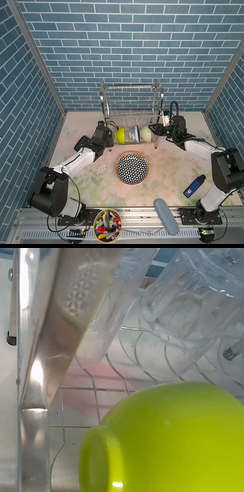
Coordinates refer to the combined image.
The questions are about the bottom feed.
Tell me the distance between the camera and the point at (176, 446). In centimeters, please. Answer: 11.5 cm.
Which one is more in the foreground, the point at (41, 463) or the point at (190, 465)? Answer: The point at (41, 463).
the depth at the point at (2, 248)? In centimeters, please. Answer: 37.0 cm.
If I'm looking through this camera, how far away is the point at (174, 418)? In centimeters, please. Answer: 12.4 cm.
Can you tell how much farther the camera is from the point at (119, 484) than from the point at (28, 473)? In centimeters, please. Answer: 5.0 cm.
